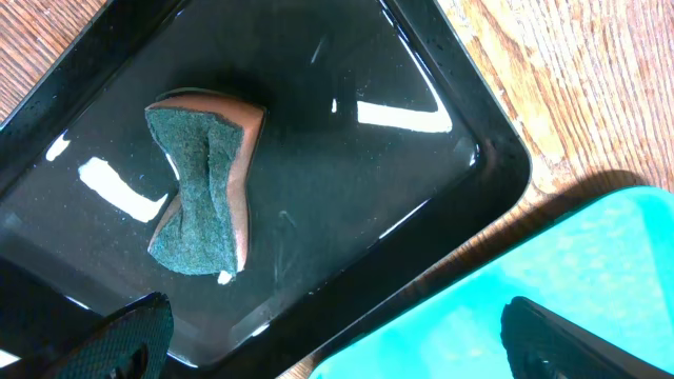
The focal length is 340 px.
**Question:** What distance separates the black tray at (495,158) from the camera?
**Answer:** Around 19.2 centimetres.

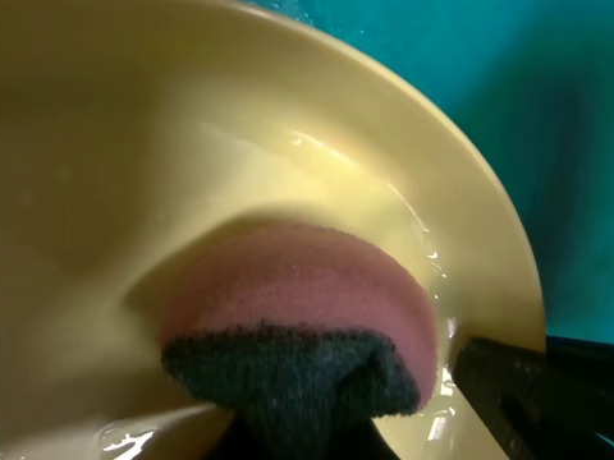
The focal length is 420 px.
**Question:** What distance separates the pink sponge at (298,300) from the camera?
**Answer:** Around 7.5 centimetres.

